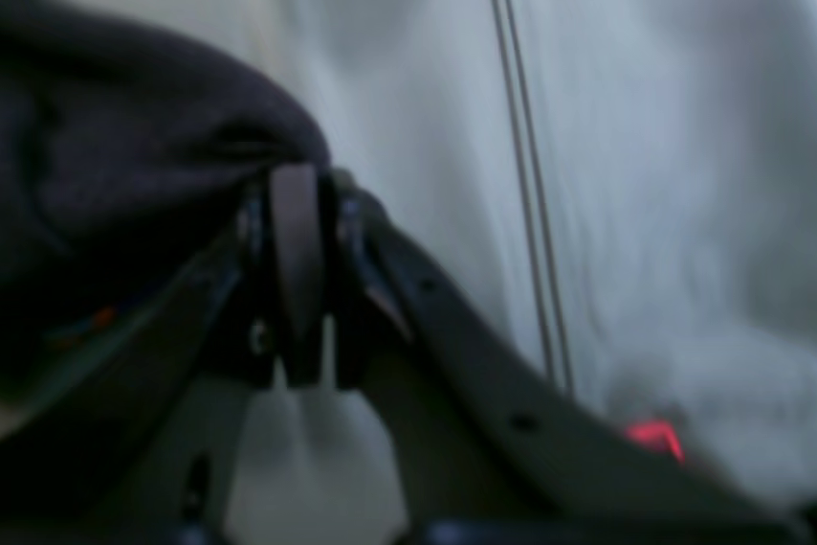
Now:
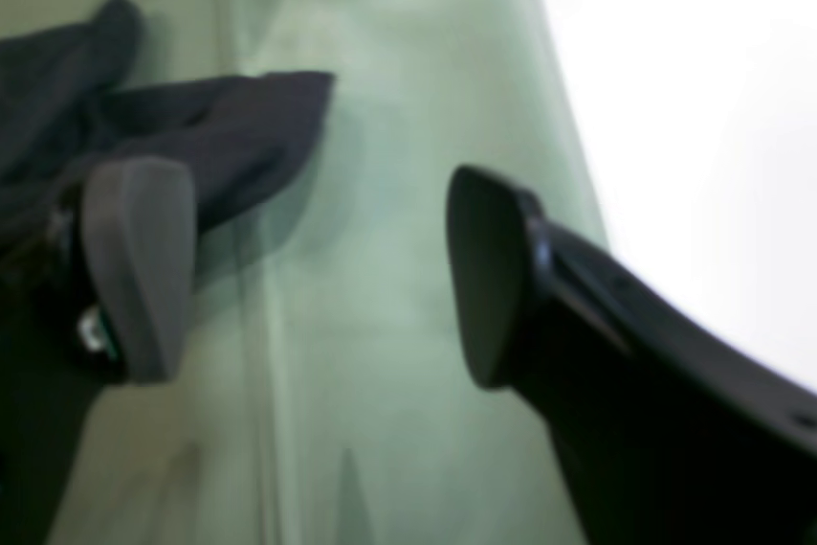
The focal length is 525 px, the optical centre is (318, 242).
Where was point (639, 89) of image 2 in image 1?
out of view
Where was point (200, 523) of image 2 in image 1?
[475, 155]
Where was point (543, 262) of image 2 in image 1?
on the gripper
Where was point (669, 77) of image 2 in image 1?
out of view
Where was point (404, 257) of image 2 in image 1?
out of view
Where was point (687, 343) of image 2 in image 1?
on the gripper
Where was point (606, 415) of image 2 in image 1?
on the gripper
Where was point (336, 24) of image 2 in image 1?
out of view
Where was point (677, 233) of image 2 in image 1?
out of view
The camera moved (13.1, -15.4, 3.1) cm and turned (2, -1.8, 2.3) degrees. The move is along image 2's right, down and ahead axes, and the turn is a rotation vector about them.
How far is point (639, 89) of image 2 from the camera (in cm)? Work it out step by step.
Match in image 1: out of view, so can't triangulate
Estimated depth ≈ 25.5 cm
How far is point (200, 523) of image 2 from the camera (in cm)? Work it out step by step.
Match in image 1: (475, 155)
Lens distortion: small
Corrected for the turn = (475, 155) rotated by (-2, 1.8, -2.3) degrees = (489, 166)
Parallax in y = 166 - 523 = -357 px
Pixels from centre = 166 - 242 = -76 px
Depth = (focal length × move down - pixels from centre × move ahead) / parallax = (525 × (-15.4) - (-76) × 3.1) / (-357) = (-8085 - (-235.6)) / (-357) = -7849.4 / (-357) = 22.0 cm
